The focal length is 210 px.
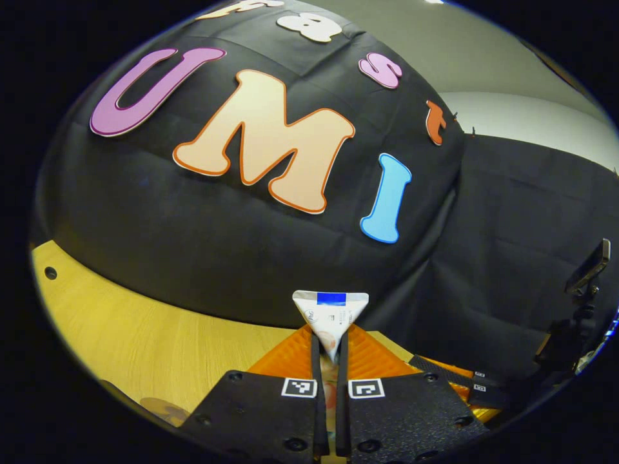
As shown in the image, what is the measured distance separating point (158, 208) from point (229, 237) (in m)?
0.168

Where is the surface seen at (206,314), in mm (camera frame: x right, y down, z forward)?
(-251, 217, 410)

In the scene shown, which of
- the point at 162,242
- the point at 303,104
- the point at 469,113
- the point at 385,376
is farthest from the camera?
the point at 469,113

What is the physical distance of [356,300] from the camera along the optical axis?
4.81 inches

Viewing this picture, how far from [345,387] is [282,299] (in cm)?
42.5

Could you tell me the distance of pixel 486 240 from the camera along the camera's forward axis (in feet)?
2.193

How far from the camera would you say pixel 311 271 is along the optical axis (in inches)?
18.92

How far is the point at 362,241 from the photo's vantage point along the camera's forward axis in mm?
548

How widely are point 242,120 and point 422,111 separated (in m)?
0.697

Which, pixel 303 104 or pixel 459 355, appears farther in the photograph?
pixel 459 355

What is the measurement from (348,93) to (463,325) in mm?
1085

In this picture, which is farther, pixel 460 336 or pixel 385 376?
pixel 460 336

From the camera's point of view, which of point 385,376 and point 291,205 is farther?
point 291,205

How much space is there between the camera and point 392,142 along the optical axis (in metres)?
0.550

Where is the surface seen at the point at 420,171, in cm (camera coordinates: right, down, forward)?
(38.6, -25.1, 62.8)

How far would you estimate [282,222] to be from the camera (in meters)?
0.438

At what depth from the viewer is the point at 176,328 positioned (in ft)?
1.049

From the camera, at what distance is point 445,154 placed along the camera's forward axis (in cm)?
70.1

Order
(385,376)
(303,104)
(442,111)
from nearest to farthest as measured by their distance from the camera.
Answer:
(385,376), (303,104), (442,111)

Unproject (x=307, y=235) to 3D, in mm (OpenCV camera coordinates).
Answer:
(-4, 9, 464)

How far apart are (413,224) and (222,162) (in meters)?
0.615

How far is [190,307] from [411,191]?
0.740 metres

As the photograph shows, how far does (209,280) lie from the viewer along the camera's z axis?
0.396 meters
